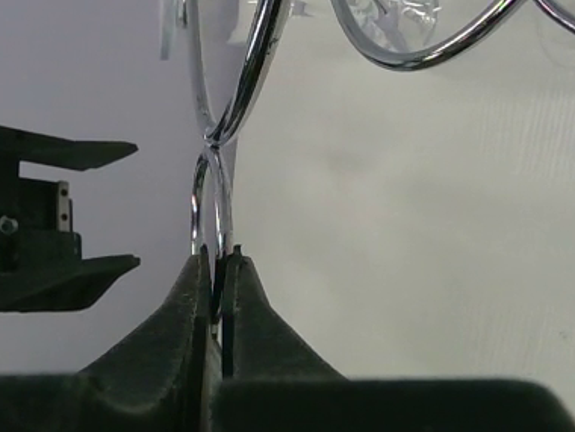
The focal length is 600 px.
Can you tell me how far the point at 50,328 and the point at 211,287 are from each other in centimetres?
98.3

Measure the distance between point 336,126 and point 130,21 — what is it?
485 millimetres

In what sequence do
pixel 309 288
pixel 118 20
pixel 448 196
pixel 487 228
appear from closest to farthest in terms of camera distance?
pixel 487 228 → pixel 448 196 → pixel 309 288 → pixel 118 20

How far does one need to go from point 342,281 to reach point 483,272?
206 mm

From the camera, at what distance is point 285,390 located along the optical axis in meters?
0.034

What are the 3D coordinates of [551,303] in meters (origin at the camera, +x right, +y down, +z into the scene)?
(0.148, 0.049, 0.345)

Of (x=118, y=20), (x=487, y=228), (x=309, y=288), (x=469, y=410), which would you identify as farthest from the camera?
(x=118, y=20)

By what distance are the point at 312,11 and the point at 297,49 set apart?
5.5cm

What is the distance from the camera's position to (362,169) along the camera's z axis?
0.558 m

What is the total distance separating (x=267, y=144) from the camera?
81.5 cm

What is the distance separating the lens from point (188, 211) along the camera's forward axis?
1.032m

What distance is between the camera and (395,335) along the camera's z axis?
49.5 centimetres

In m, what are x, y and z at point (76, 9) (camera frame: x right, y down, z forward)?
(-0.329, -0.321, 0.890)

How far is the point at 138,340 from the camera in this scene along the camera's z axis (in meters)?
0.091

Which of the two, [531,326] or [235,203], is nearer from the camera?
[531,326]

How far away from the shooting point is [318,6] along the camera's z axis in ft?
2.162

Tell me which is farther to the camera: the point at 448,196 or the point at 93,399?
the point at 448,196

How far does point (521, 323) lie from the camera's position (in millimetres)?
366

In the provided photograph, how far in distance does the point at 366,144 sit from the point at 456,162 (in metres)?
0.134

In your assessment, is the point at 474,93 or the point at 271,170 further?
the point at 271,170

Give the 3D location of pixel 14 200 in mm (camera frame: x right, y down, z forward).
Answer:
(-199, -11, 421)

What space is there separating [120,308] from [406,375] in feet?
2.225

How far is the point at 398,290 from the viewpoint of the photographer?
1.622ft
